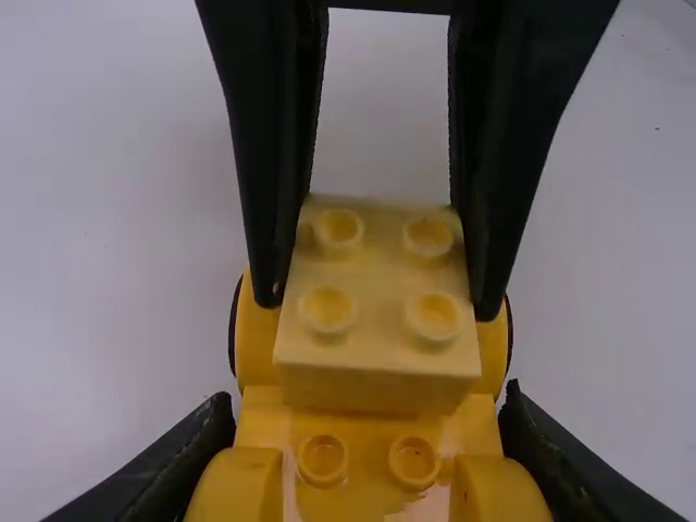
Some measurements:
how far up or down should you move the gripper, in its own frame, to line up on the pale yellow four-stud block at (375, 286)?

up by 3.6 cm

Where does the pale yellow four-stud block at (375, 286) sit laterally compared with the fingertips?

right by 0.3 cm

